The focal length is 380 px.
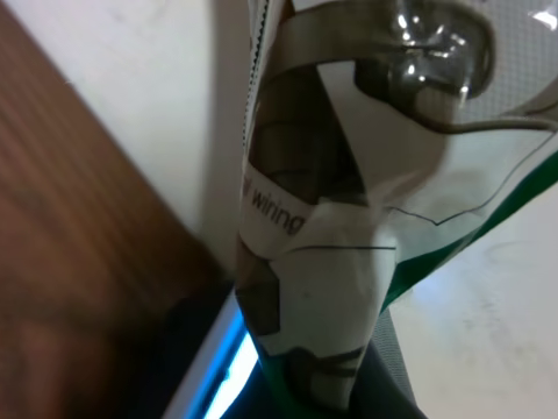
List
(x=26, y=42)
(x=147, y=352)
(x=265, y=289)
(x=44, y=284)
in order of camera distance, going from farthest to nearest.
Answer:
(x=26, y=42) > (x=147, y=352) > (x=44, y=284) > (x=265, y=289)

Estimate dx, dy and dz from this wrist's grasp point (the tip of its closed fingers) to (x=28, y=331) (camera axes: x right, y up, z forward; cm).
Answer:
(-11.5, -1.8, 7.5)

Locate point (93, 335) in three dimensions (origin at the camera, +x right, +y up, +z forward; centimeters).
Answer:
(-8.8, -6.0, 18.7)

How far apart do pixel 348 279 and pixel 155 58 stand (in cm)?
18.9

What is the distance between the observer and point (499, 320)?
0.204 m

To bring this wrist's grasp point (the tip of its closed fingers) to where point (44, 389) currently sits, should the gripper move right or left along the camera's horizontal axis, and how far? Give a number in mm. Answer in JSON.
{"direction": "left", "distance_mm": 106}

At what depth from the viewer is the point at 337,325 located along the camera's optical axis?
6.5 centimetres

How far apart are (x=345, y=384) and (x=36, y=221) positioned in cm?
18.1

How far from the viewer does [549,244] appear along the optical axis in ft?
0.564

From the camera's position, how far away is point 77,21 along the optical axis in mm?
217

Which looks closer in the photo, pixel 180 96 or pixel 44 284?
pixel 44 284

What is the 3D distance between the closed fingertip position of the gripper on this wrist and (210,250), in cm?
17.2

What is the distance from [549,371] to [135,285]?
24.2cm

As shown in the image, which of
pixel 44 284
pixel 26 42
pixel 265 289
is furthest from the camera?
pixel 26 42

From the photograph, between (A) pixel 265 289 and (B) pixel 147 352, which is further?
(B) pixel 147 352

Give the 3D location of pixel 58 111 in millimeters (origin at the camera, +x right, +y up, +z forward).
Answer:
(-122, 55, 219)

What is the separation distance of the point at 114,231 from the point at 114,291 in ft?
0.110

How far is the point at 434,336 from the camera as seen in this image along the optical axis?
227 millimetres

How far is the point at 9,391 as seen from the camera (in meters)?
0.158

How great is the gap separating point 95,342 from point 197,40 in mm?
155

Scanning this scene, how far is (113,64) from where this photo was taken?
221 millimetres

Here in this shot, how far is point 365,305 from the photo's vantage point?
0.211 feet

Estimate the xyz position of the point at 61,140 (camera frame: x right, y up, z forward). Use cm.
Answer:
(-11.8, 3.8, 21.4)

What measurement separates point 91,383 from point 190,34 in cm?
17.2

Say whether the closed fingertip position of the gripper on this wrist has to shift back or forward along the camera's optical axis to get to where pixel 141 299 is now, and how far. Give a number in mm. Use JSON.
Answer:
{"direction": "forward", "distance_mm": 116}

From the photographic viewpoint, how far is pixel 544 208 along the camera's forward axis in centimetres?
16.5
